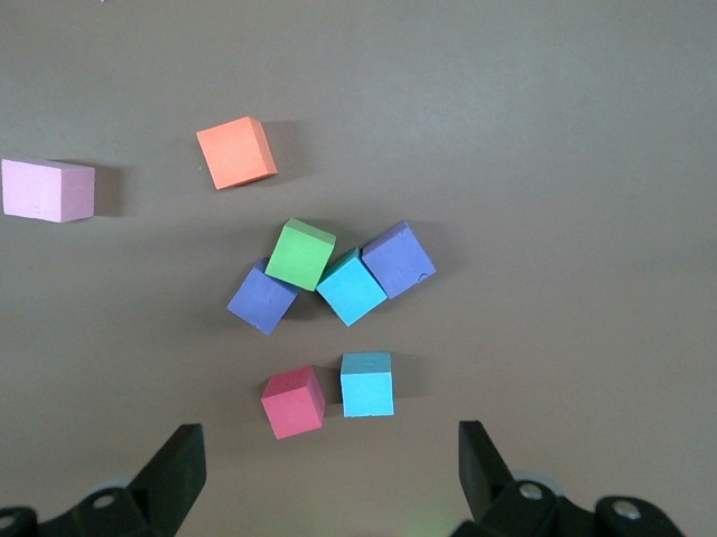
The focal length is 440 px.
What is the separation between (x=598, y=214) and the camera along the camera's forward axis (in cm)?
52.3

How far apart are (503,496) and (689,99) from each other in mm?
570

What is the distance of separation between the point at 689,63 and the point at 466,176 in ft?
0.889

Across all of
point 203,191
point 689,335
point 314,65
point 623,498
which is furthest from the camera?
point 689,335

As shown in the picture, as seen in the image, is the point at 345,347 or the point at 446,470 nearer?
the point at 345,347

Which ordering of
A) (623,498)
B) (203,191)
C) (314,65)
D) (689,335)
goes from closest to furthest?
(623,498) → (314,65) → (203,191) → (689,335)

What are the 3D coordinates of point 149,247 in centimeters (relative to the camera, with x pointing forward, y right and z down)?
(54.2, -26.6, -2.8)

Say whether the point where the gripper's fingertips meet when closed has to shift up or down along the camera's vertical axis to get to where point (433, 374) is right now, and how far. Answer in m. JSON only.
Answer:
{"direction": "down", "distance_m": 0.079}

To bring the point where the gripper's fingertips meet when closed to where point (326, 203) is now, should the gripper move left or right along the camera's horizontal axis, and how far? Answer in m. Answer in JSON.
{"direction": "left", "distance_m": 0.031}

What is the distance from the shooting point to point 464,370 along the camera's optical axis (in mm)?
577

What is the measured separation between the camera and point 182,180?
0.522 meters

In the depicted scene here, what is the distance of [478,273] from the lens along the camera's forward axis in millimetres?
544

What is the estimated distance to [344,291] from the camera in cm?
49.5

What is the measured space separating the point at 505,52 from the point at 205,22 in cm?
33.6

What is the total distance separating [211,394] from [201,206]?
25.6 cm

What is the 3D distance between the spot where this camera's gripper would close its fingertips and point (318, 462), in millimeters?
504

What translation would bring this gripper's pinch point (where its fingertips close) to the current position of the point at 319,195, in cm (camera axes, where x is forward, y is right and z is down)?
(36.1, -3.9, -15.1)

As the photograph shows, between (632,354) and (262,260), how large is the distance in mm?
495

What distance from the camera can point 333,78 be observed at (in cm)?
49.0

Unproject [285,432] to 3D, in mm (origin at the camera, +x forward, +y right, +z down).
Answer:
(539, -95, 202)

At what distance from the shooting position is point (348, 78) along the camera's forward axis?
1.607 ft

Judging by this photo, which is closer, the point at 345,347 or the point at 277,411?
the point at 277,411

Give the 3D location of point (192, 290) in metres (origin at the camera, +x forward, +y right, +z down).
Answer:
(0.555, -0.217, 0.026)

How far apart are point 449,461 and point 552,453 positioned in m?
0.145

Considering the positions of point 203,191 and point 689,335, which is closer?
point 203,191

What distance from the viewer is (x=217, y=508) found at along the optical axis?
0.638m

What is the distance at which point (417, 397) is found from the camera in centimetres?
58.8
